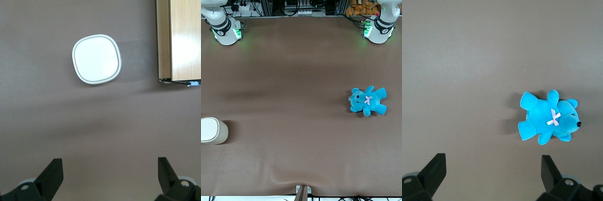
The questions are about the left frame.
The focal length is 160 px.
### I want to know how far the trash can at 97,59 is from the camera. (in mm) A rough figure will do.
around 445 millimeters

### Edge to edge, how wide is the trash can at 97,59, in mm? A rough figure will do.
around 133 millimeters

